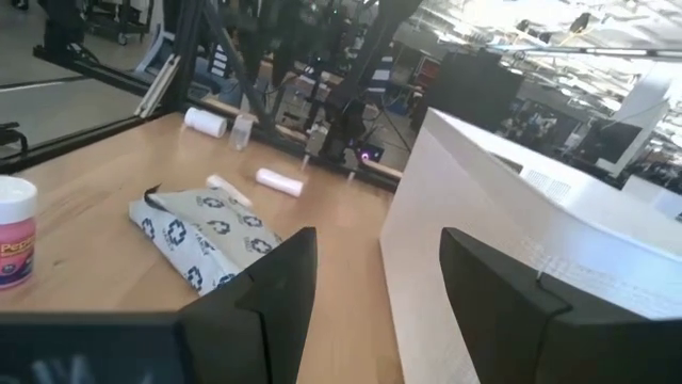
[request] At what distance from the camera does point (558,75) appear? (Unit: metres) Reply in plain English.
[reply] I'd estimate 4.18 m.
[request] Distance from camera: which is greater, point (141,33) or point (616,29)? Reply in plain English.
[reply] Point (616,29).
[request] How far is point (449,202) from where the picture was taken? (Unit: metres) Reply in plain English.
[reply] It's 0.34 m away.
